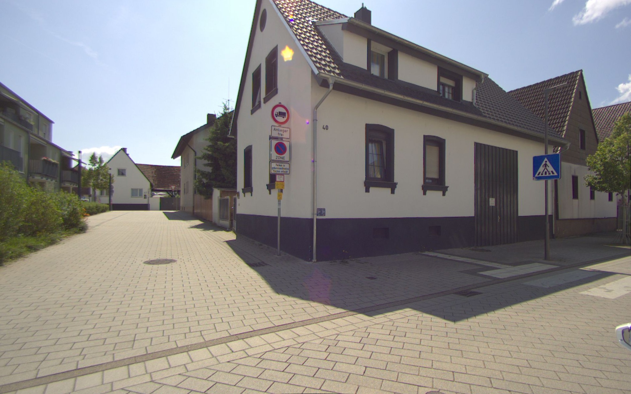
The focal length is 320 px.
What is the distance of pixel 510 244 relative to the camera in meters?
13.3

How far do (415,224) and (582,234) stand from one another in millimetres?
13202

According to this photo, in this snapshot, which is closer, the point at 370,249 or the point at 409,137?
the point at 370,249

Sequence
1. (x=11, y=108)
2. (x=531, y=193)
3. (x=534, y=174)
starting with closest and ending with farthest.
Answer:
(x=534, y=174)
(x=531, y=193)
(x=11, y=108)

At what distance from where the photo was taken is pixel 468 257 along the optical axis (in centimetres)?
964

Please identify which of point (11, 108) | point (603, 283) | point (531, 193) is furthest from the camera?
point (11, 108)

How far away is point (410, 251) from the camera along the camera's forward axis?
10.4 m

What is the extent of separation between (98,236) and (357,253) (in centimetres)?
1045

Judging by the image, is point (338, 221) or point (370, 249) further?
point (370, 249)

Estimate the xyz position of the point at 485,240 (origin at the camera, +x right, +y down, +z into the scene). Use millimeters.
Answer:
(6768, 1609, 13100)

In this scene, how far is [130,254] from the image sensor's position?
892cm

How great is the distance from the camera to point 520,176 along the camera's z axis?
14.9 metres

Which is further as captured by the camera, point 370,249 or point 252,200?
point 252,200

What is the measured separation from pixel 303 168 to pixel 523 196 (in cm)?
1177

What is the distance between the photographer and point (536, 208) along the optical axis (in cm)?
1576

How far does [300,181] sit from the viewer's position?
8.83 meters

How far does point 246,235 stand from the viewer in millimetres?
13284

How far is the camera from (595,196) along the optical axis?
20751 mm

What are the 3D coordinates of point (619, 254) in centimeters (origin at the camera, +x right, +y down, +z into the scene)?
(1015, 180, 1091)

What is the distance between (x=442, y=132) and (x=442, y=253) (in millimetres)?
4244

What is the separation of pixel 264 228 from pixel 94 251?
499cm

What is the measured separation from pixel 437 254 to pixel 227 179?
13507 mm

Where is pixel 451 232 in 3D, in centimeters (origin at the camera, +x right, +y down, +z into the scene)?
(492, 119, 1191)
